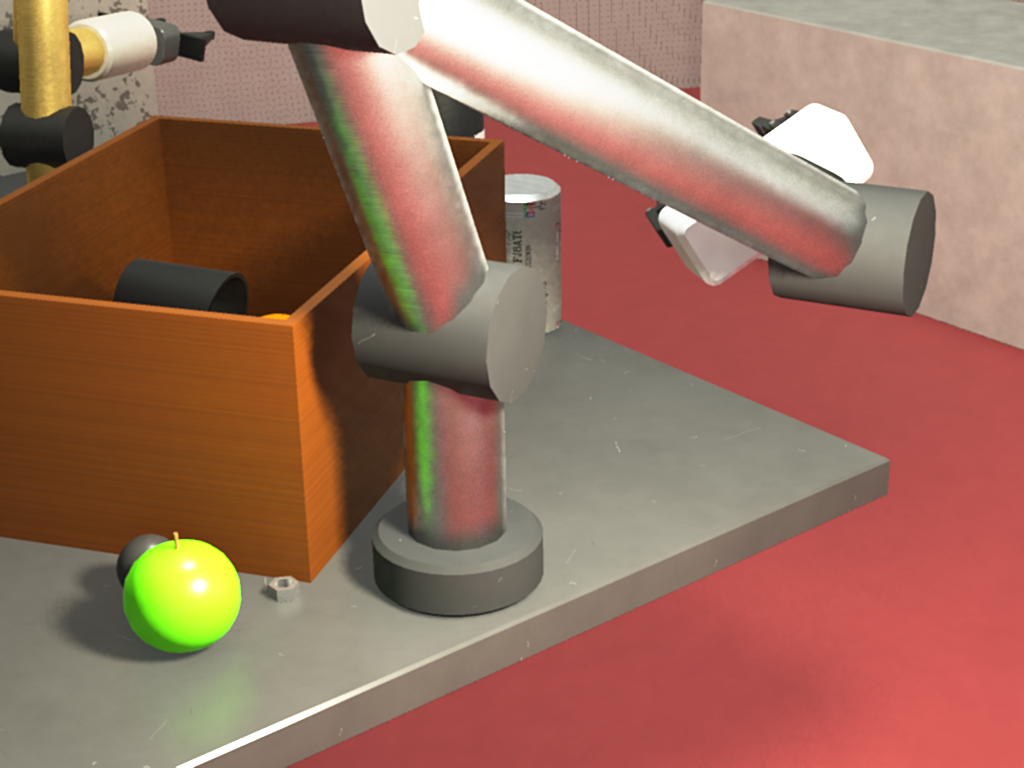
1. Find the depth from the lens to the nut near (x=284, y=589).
It's 108.0 cm away.
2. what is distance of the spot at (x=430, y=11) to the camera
86.2 cm.
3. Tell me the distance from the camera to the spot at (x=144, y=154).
Estimated at 144.3 cm.
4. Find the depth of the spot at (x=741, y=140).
Estimated at 102.4 cm.
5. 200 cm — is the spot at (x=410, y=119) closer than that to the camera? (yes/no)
Yes
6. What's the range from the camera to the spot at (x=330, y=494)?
Somewhere near 111.9 cm.
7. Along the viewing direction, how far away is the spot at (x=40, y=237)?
Roughly 130.9 cm from the viewpoint.
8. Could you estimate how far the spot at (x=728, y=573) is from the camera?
242.2 cm, roughly.
